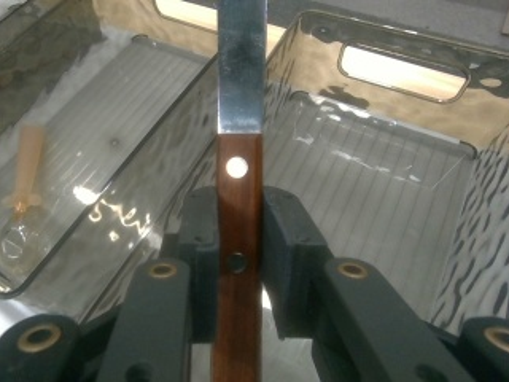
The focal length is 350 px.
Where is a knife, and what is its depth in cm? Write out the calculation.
Location: (237, 198)
Endpoints: (216, 190), (261, 191)
Size in pixels = √((261 − 216)² + (191 − 190)²) = 45 px
True size ≈ 1.2 cm
Distance from the camera = focal length × true size ÷ size in pixels = 350 × 1.2 ÷ 45 = 9.3 cm
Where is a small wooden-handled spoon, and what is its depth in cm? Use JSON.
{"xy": [21, 198], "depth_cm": 25.9}
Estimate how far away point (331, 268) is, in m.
0.070
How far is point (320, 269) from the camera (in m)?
0.071
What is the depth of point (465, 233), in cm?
21.3
